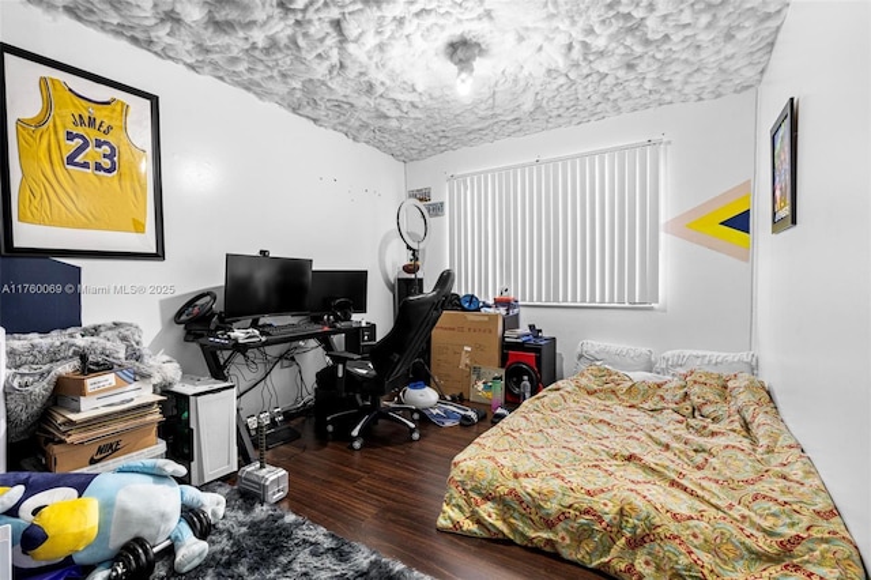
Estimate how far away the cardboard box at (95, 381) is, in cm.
178.6
